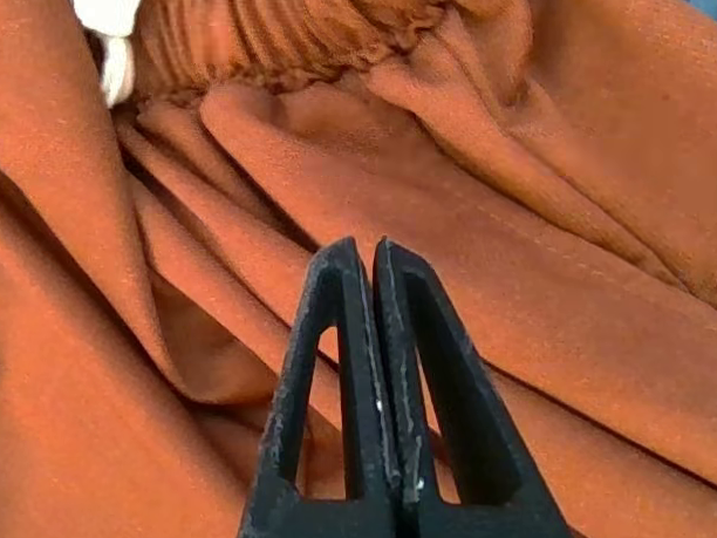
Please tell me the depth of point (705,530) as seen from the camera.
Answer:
15.8 centimetres
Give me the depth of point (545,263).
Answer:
17.6 centimetres
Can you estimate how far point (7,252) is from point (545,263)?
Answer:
13.9 centimetres
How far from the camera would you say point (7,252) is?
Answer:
19.8 centimetres
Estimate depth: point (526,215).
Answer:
18.1 centimetres
